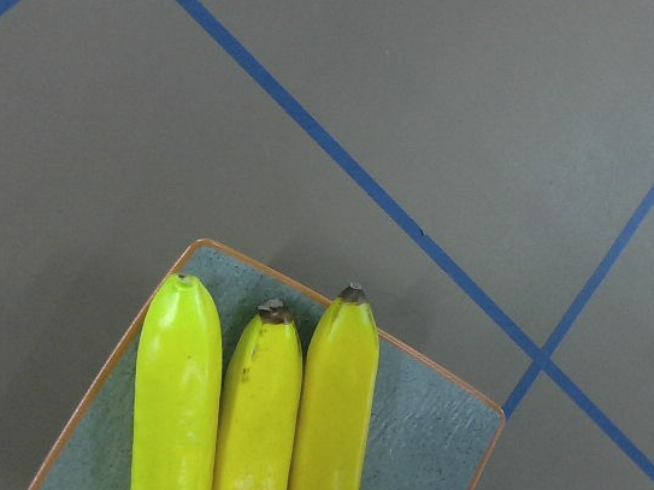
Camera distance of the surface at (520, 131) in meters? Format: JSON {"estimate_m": 0.410}
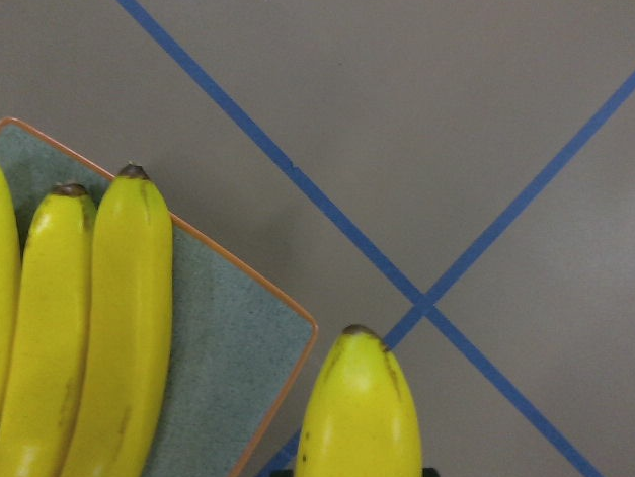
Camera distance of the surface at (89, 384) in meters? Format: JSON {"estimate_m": 0.237}
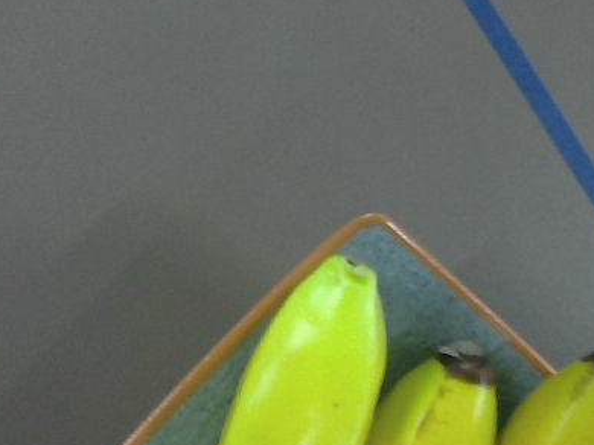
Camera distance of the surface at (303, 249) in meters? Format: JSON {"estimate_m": 0.259}
